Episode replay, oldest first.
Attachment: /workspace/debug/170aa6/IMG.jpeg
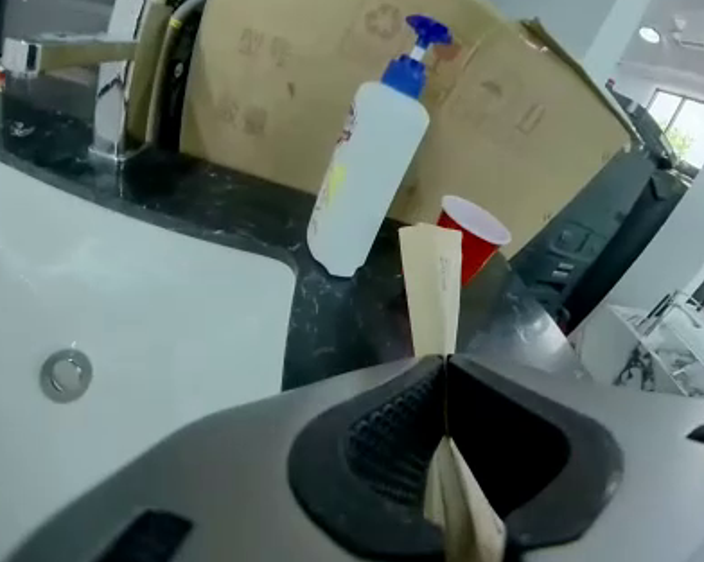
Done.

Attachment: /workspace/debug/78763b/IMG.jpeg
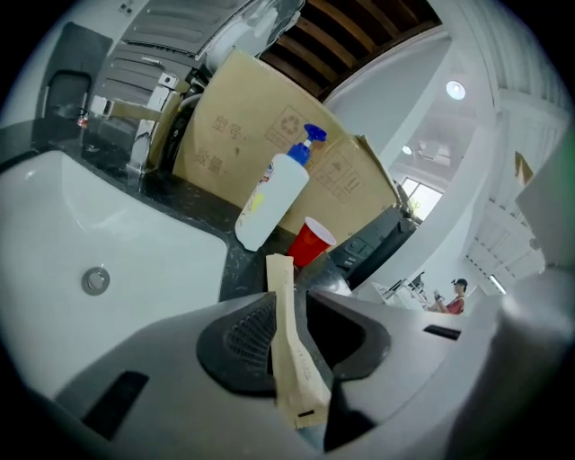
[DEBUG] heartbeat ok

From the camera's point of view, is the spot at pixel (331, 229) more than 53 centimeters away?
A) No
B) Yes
A)
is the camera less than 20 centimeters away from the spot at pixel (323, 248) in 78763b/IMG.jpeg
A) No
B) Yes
A)
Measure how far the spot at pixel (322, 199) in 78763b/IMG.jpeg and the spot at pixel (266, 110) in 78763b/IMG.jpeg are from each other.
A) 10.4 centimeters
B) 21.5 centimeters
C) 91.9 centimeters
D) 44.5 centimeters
B)
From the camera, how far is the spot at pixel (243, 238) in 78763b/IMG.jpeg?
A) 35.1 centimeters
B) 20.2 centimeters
B)
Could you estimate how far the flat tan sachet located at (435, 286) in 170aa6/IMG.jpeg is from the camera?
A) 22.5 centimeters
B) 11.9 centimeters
B)
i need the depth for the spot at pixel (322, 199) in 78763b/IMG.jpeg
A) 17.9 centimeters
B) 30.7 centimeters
B)
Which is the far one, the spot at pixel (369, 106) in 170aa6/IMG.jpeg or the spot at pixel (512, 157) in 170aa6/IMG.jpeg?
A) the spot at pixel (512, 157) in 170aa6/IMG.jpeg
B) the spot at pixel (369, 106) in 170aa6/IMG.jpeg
A)
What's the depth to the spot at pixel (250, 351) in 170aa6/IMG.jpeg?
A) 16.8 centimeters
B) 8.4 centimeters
A)
